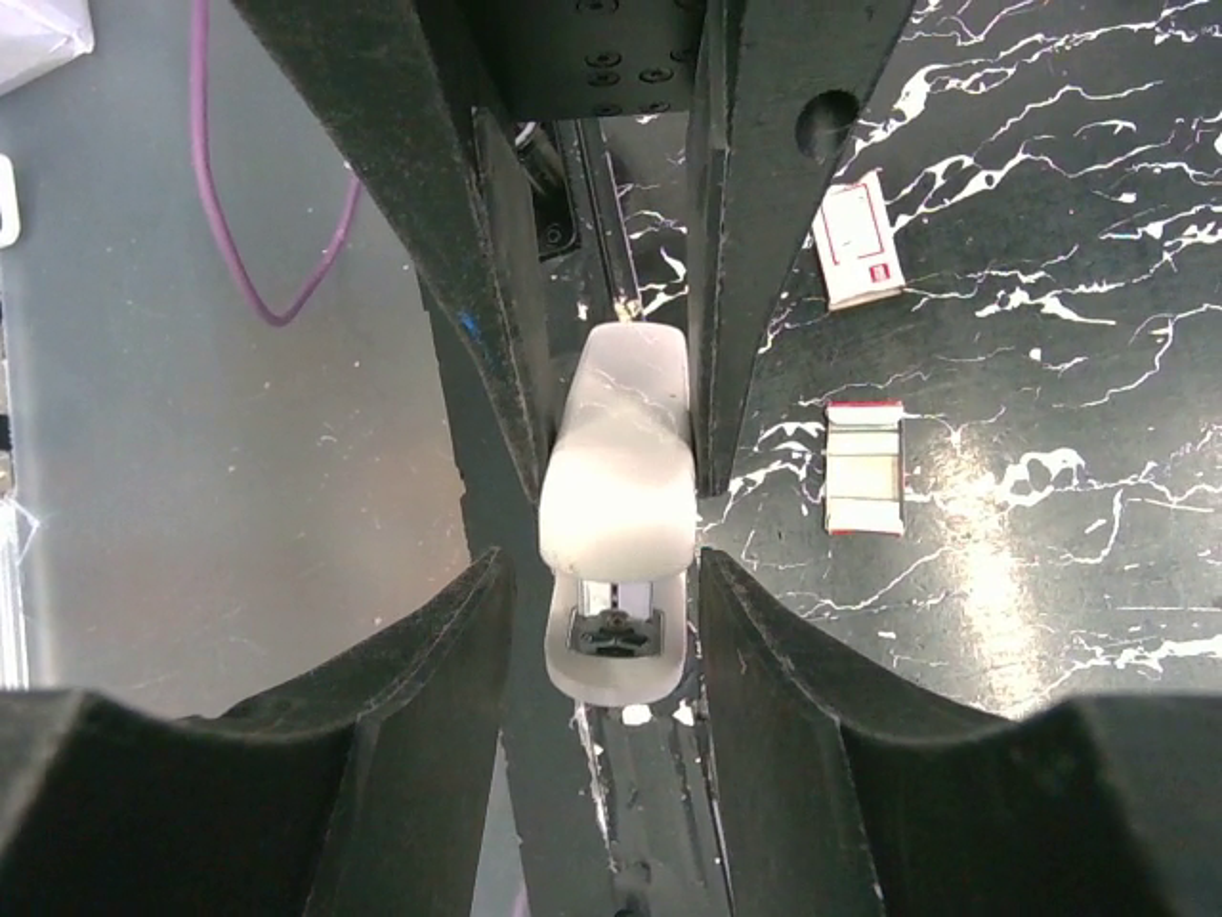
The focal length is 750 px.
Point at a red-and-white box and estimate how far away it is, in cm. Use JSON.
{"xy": [854, 243], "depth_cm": 40.2}
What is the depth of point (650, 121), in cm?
45.4
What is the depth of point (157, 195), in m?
0.57
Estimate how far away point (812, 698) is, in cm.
7.6
